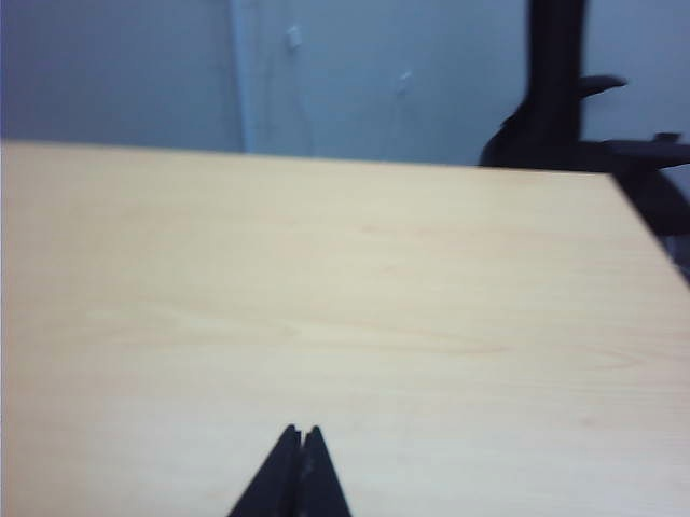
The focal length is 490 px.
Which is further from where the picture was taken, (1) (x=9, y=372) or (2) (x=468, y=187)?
(2) (x=468, y=187)

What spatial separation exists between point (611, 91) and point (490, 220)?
1.587 m

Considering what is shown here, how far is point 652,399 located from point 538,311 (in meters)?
0.124

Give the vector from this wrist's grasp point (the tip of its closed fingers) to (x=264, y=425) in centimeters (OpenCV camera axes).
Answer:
(-5.8, 9.3, 28.2)

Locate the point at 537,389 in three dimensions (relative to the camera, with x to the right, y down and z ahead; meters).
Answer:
(0.157, 0.112, 0.415)

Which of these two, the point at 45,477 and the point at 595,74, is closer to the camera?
the point at 45,477

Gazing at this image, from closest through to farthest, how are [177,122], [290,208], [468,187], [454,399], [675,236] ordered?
[454,399], [290,208], [468,187], [675,236], [177,122]

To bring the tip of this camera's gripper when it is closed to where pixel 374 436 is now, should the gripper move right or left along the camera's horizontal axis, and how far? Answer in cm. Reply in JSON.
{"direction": "right", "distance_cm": 2.7}

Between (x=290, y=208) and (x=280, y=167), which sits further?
(x=280, y=167)

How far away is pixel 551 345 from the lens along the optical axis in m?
0.458

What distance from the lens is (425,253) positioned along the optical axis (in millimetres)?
575

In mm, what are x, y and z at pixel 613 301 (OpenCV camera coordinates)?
(274, 46, 514)

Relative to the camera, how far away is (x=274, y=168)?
751 millimetres

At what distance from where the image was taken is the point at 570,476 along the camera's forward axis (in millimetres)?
351

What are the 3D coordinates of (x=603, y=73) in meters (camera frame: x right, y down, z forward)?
(0.943, -0.687, 1.844)

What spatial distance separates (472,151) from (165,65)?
1319mm

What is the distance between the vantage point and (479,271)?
1.798 ft

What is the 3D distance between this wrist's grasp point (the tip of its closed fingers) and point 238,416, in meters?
0.312

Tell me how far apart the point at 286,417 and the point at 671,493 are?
0.281 m

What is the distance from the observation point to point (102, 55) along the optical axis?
1.999 metres

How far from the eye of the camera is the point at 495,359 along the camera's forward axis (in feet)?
1.449

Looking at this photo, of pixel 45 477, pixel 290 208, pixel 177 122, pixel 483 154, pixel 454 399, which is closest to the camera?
pixel 45 477

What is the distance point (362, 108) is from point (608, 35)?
0.935m

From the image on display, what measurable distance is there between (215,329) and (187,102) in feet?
6.123

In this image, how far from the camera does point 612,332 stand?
475 millimetres

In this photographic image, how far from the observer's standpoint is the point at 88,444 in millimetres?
362

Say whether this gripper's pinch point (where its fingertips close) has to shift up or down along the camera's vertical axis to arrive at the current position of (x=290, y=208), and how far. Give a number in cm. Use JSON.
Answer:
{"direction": "up", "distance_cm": 10.2}
